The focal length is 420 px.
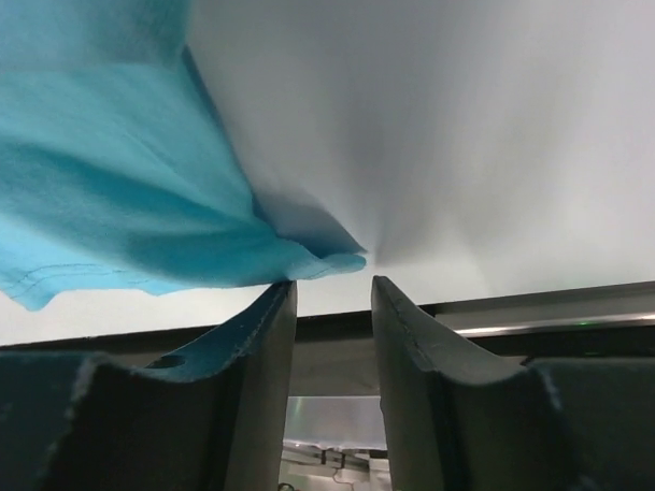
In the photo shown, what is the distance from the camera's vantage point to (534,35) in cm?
8.2

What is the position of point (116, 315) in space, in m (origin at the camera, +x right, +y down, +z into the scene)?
(-0.107, 0.036, 0.206)

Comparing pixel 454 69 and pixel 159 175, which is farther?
pixel 159 175

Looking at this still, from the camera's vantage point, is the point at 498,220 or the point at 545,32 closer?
the point at 545,32

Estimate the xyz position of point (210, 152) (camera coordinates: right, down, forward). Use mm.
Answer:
(-33, -26, 116)

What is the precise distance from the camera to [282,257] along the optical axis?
0.14 m

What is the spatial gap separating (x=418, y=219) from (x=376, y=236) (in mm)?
17

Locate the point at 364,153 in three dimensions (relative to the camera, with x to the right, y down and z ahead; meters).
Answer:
(0.010, -0.025, 0.113)

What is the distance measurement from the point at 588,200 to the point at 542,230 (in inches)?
0.70

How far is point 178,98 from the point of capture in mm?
107

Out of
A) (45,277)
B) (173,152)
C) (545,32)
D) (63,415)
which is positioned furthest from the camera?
(45,277)

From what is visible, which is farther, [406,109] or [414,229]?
[414,229]

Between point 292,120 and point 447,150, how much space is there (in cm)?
4.2

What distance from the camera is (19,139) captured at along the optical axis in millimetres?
112

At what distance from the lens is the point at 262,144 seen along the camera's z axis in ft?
0.37

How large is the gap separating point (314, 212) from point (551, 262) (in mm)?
90

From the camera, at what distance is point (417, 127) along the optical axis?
104 mm

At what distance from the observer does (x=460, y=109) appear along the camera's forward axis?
9.8 cm

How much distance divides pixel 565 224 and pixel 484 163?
4.1 cm

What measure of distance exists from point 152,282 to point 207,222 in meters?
0.04

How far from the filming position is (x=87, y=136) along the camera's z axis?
112 millimetres

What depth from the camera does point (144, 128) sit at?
110 mm

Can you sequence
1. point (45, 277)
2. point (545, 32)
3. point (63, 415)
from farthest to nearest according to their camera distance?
point (45, 277) > point (545, 32) > point (63, 415)
